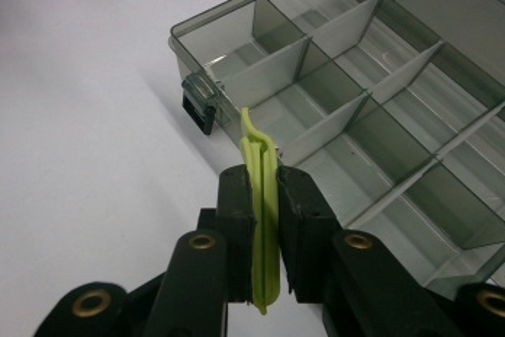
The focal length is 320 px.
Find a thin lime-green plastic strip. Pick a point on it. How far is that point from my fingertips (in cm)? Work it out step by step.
Where the fingertips would meet: pixel (260, 192), depth ≈ 11.2 cm
Thin lime-green plastic strip: pixel (261, 180), depth ≈ 8.9 cm
Forward = object depth - fingertip depth = 8.9 - 11.2 = -2.3 cm
Right of the fingertips ≈ -0.2 cm
Down from the fingertips ≈ -0.5 cm
Total distance = sqrt(forward^2 + right^2 + down^2) = sqrt((-2.3)^2 + (-0.2)^2 + (-0.5)^2) = 2.4 cm
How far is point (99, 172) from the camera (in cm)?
18.8
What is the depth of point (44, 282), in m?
0.163
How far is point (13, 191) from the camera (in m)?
0.182
